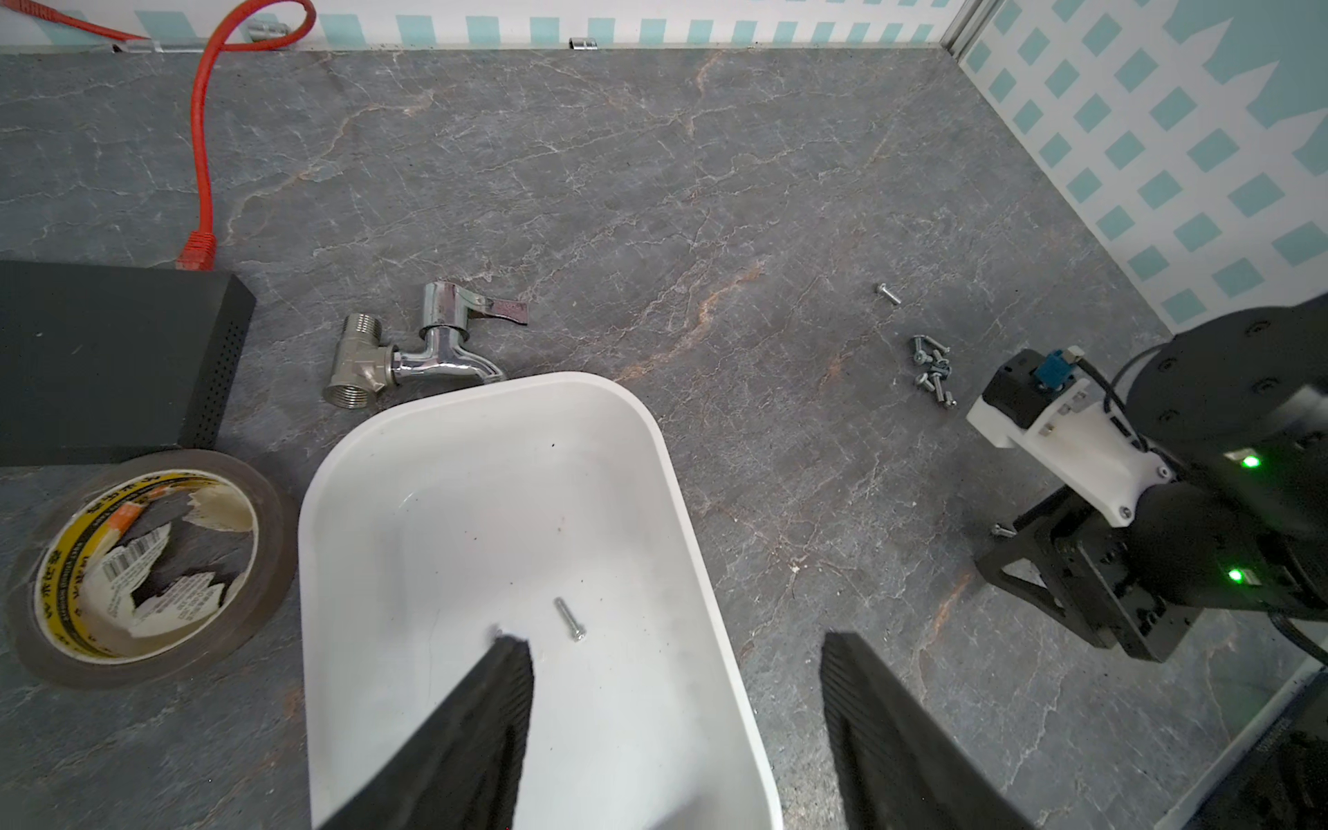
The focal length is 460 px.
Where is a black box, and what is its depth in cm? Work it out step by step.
Pixel: (122, 344)
Opposite edges: (127, 267), (127, 458)
Size in the image = 458 - 267 = 191 px
Real size: about 10.3 cm
Depth = focal length * real size / size in the image = 460 * 10.3 / 191 = 24.8 cm
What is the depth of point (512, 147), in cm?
38.9
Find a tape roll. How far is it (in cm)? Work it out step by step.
Pixel: (149, 641)
Opposite edges: (128, 461), (177, 672)
Size in the image = sqrt((177 - 128)^2 + (672 - 461)^2) = 217 px
Real size: about 9.8 cm
Depth = focal length * real size / size in the image = 460 * 9.8 / 217 = 20.8 cm
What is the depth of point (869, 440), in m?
0.352
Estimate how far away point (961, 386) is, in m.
0.397
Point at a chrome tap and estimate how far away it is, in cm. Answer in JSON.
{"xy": [371, 367], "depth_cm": 26.7}
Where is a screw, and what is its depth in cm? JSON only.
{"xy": [578, 632], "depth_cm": 25.1}
